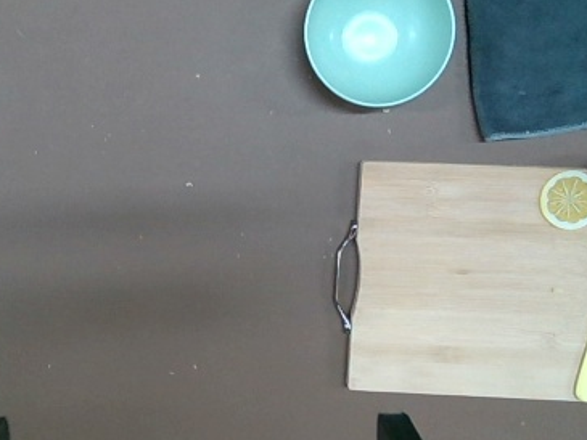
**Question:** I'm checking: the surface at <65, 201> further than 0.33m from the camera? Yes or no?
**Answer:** yes

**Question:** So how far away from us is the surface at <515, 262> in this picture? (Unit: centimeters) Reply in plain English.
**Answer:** The range from the camera to the surface at <515, 262> is 64.1cm.

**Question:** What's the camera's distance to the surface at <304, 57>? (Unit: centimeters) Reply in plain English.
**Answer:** The estimated depth of the surface at <304, 57> from the camera is 60.8cm.

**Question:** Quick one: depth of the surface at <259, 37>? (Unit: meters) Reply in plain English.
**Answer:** The range from the camera to the surface at <259, 37> is 0.602m.

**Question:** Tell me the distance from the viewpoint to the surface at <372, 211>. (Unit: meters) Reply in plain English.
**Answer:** The depth of the surface at <372, 211> is 0.627m.

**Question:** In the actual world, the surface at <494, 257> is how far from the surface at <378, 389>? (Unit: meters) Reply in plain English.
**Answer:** The real-world distance between the surface at <494, 257> and the surface at <378, 389> is approximately 0.178m.

